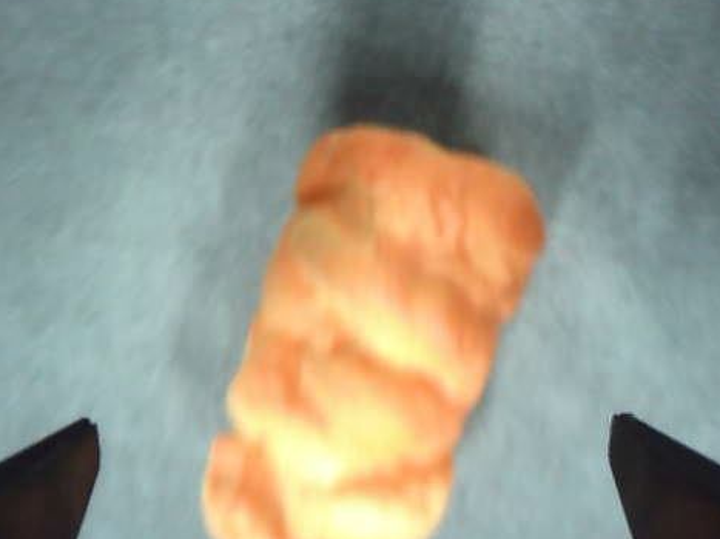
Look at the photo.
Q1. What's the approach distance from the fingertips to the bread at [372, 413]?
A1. 0.019 m.

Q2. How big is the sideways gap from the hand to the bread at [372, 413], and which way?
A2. Right by 0.003 m.

